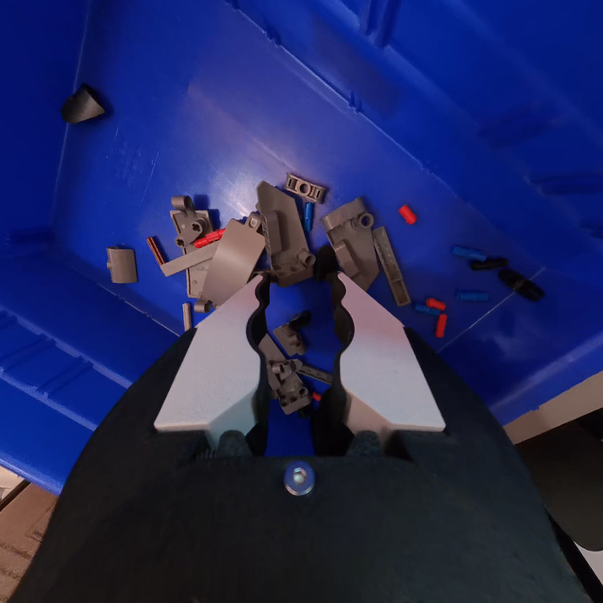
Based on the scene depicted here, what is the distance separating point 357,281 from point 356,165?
2.43 inches

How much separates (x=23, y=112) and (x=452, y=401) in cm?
22.4

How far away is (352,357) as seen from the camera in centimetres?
8.0

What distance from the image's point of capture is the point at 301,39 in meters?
0.101

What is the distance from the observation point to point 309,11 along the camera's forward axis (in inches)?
3.27

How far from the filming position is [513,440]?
0.616ft

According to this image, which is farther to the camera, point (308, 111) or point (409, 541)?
point (308, 111)

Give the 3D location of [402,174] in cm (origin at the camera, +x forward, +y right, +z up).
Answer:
(13.0, 5.2, 6.5)

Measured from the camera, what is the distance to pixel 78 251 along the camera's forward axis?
178 millimetres

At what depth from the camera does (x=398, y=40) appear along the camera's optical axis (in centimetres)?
6.9

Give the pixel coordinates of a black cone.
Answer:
(83, 106)

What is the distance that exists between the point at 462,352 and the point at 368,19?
0.515 feet

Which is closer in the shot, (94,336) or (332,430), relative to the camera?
(94,336)

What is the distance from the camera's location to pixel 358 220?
136 mm

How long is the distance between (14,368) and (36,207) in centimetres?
10.0

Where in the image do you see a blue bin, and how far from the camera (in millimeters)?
(326, 114), 125 millimeters

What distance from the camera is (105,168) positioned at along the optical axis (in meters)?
0.152

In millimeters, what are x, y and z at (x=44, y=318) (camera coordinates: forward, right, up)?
(152, -154, -10)

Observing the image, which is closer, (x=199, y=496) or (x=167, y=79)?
(x=199, y=496)
